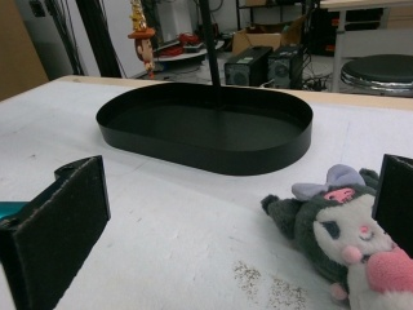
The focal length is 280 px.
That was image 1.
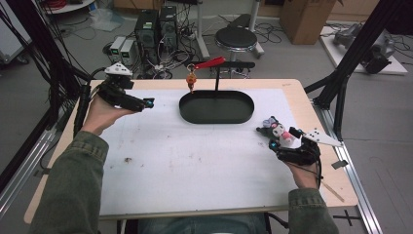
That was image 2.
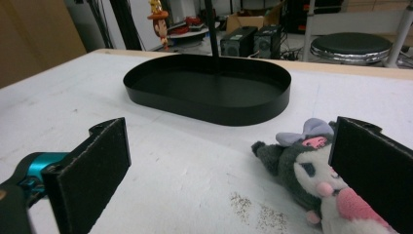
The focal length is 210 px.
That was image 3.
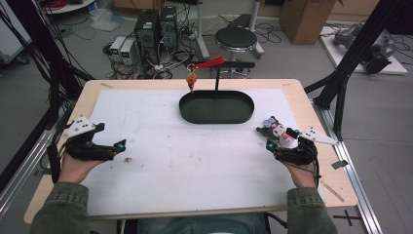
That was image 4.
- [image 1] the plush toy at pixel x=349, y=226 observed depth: 153 millimeters.
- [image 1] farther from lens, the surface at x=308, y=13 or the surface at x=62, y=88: The surface at x=308, y=13.
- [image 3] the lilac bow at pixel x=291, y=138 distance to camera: 179 millimeters.
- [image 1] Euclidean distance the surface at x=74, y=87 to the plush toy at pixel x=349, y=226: 625 millimeters.
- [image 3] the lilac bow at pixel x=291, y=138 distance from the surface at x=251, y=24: 2453 millimeters.
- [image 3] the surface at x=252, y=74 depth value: 380 millimeters.
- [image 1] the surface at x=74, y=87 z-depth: 620 millimeters.
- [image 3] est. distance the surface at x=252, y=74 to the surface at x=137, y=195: 276 millimeters.
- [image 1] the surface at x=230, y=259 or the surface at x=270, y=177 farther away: The surface at x=270, y=177.
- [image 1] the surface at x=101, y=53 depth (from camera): 1354 millimeters.
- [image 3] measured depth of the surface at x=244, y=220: 175 millimeters.
